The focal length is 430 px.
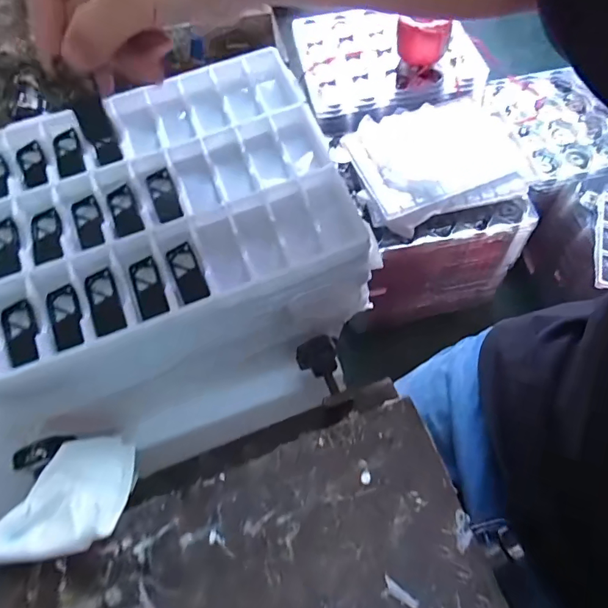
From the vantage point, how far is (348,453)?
0.29 m

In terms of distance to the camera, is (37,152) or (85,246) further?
(37,152)

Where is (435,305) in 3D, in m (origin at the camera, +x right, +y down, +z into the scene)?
(0.332, 0.003, 1.050)

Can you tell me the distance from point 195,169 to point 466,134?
2.340ft

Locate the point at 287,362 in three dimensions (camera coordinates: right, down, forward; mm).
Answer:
(-13, 53, 395)

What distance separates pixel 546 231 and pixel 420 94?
0.45 meters

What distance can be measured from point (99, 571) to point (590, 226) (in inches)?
38.95

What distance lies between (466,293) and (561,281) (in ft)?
0.69

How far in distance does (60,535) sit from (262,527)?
0.12m

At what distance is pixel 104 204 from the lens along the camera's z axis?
36.0 cm

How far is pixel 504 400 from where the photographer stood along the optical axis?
1.431 feet

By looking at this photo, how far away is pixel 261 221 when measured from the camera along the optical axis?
35.5 centimetres

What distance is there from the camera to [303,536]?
27.6 cm

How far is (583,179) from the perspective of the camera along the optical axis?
89.5 cm

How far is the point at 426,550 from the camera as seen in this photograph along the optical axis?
26.8 centimetres

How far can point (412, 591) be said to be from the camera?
261mm

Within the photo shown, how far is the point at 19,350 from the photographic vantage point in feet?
1.07

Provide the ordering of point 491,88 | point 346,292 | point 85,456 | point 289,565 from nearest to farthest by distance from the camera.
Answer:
point 289,565, point 85,456, point 346,292, point 491,88

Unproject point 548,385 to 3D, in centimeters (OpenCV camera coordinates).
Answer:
(25.4, 8.4, 42.5)

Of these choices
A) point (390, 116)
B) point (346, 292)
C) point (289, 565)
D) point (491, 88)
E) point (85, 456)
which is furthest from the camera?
point (491, 88)

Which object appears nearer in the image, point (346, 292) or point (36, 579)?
point (36, 579)

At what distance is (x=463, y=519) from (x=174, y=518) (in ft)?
0.61
